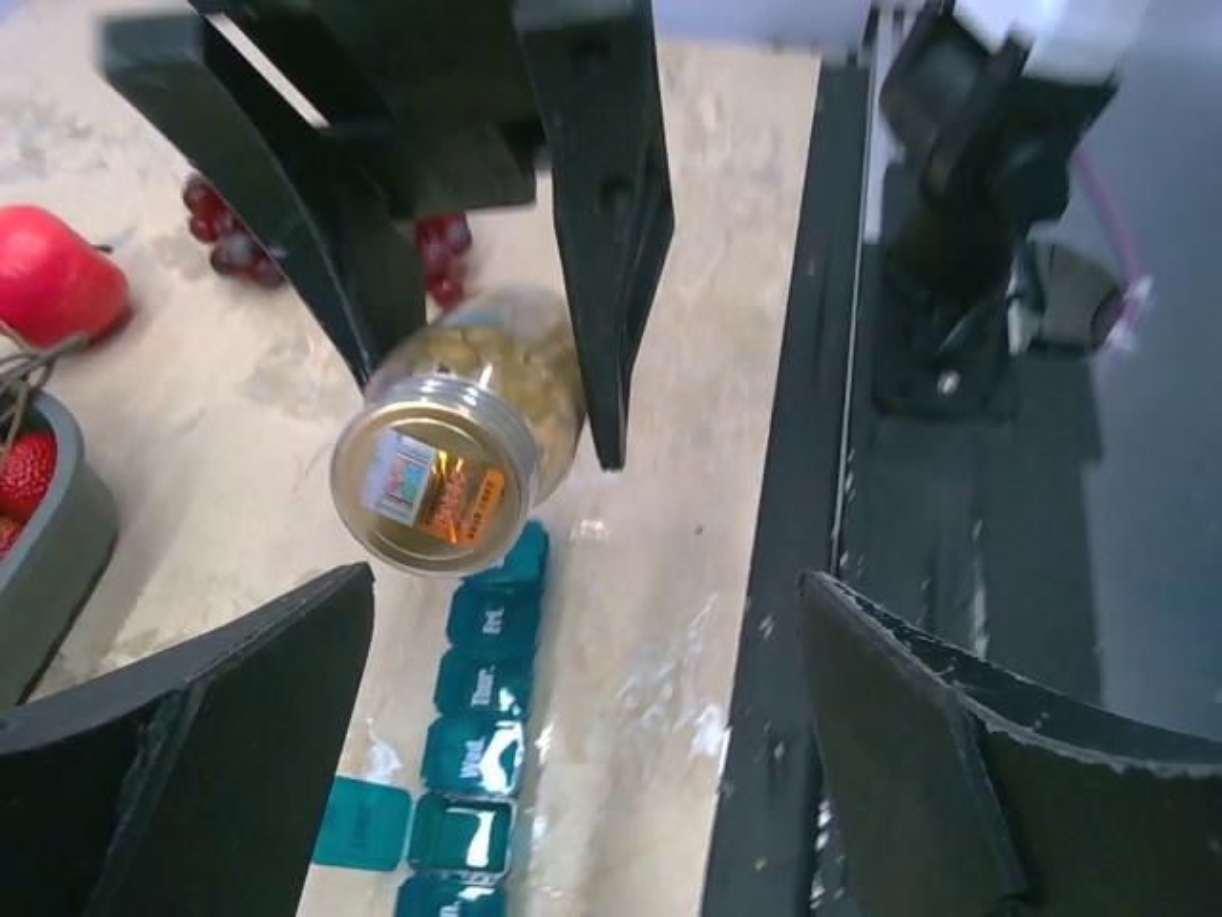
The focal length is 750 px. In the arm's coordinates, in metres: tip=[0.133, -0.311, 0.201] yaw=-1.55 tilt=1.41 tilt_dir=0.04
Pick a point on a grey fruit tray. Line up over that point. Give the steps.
Grey fruit tray: at (52, 568)
Going straight down, the gripper lands at: (642, 770)
Gap right in the image ≈ -0.253 m
Gap up in the image ≈ 0.076 m
Image right, in the arm's axes = (cos(yaw), sin(yaw)) = (cos(-1.55), sin(-1.55)) = (0.021, -1.000)
Image up, in the arm's axes = (-sin(yaw), cos(yaw)) = (1.000, 0.021)
Move = gap right × image right + gap up × image up = -0.253 × (0.021, -1.000) + 0.076 × (1.000, 0.021) = (0.071, 0.255) m
New position = tip + move = (0.133, -0.311) + (0.071, 0.255) = (0.204, -0.056) m
Distance to move = √(0.071² + 0.255²) = 0.265 m
Lined up already (within 0.02 m)? 0.265 ≥ 0.02, so no
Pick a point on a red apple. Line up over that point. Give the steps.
Red apple: at (62, 287)
Going straight down, the gripper lands at: (642, 770)
Gap right in the image ≈ -0.305 m
Gap up in the image ≈ 0.235 m
Image right, in the arm's axes = (cos(yaw), sin(yaw)) = (cos(-1.55), sin(-1.55)) = (0.021, -1.000)
Image up, in the arm's axes = (-sin(yaw), cos(yaw)) = (1.000, 0.021)
Move = gap right × image right + gap up × image up = -0.305 × (0.021, -1.000) + 0.235 × (1.000, 0.021) = (0.229, 0.310) m
New position = tip + move = (0.133, -0.311) + (0.229, 0.310) = (0.362, -0.001) m
Distance to move = √(0.229² + 0.310²) = 0.385 m
Lined up already (within 0.02 m)? 0.385 ≥ 0.02, so no
